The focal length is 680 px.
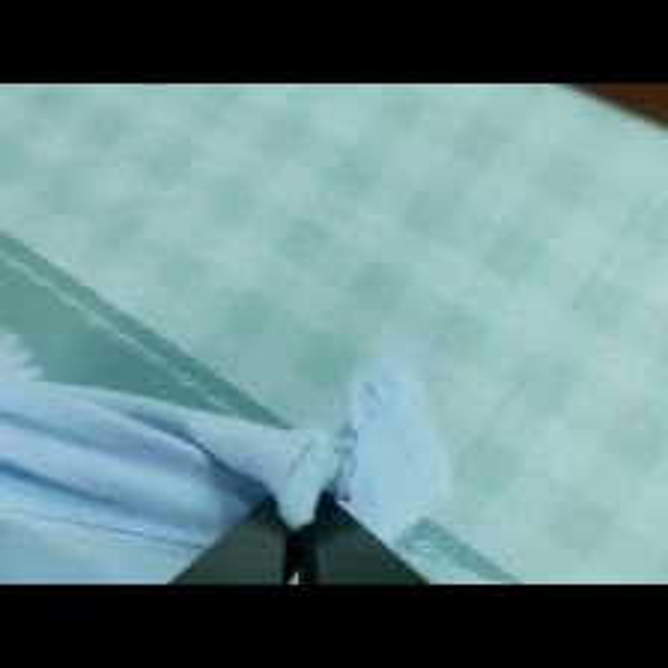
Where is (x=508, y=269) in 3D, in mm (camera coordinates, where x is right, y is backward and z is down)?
(177, -554, -83)

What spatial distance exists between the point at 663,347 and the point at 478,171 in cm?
20.2

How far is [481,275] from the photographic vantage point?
0.557m

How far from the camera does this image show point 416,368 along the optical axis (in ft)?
1.807

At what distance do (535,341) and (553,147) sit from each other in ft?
0.543

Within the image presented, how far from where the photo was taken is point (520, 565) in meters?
0.506

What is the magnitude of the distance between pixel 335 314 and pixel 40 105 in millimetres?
365

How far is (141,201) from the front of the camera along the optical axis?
2.053 feet

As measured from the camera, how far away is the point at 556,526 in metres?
0.508

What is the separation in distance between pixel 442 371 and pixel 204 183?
27.2cm

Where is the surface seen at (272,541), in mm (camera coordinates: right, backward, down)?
(-4, -153, 38)

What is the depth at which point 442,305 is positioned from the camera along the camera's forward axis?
557mm

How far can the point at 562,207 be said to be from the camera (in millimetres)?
554

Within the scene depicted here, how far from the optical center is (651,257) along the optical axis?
0.533 m

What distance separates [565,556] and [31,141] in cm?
59.8

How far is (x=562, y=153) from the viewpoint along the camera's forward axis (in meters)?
0.563

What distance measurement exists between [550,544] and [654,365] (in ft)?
0.514

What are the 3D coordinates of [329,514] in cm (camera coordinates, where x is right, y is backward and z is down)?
(1.0, -17.0, 3.5)
